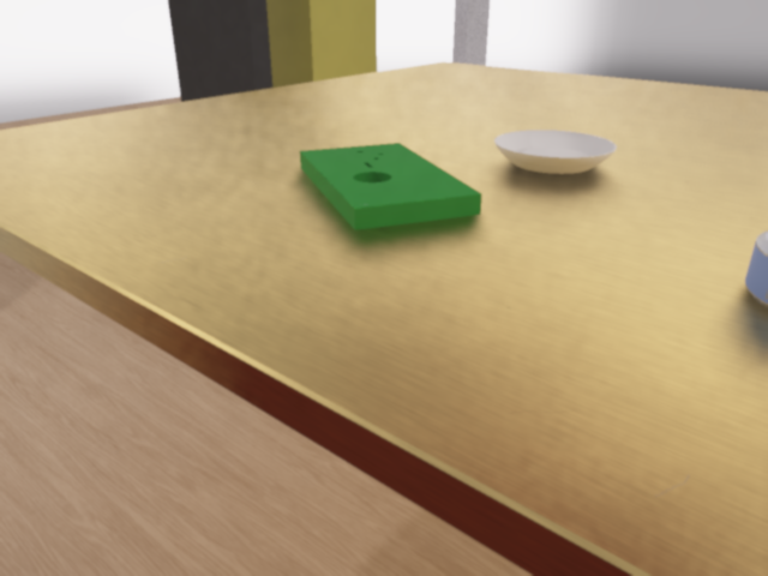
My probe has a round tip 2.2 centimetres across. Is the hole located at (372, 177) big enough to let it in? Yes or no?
yes
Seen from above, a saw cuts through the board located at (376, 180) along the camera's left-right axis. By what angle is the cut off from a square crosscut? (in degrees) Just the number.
20
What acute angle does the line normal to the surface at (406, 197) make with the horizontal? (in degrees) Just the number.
88
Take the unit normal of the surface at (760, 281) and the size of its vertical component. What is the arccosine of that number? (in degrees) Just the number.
90
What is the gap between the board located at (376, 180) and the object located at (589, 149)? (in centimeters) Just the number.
8.3
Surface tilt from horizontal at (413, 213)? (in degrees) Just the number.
90
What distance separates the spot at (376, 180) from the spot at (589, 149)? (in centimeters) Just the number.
25.5
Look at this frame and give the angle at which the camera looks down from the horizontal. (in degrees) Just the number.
26
